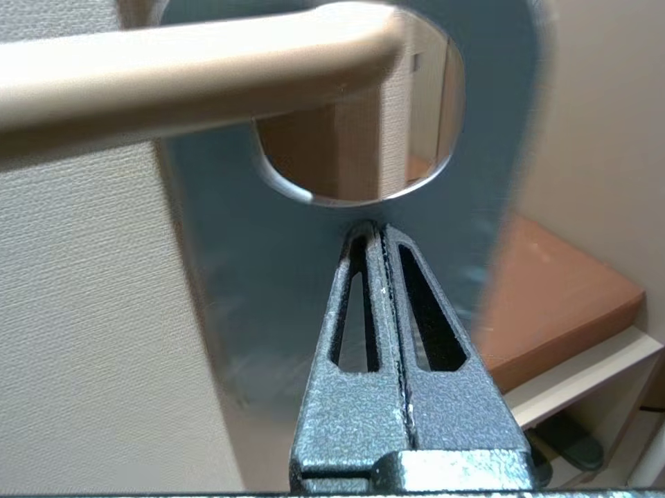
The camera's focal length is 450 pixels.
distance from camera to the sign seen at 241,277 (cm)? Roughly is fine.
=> About 12 cm.
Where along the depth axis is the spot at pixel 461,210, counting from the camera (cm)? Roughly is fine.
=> About 12 cm.
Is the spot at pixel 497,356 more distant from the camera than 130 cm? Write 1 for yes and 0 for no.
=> 0
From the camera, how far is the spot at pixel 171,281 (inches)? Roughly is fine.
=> About 7 in.
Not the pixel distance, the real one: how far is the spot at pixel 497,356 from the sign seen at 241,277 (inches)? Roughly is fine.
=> About 24 in.
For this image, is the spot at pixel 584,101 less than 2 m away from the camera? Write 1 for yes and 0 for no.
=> 1
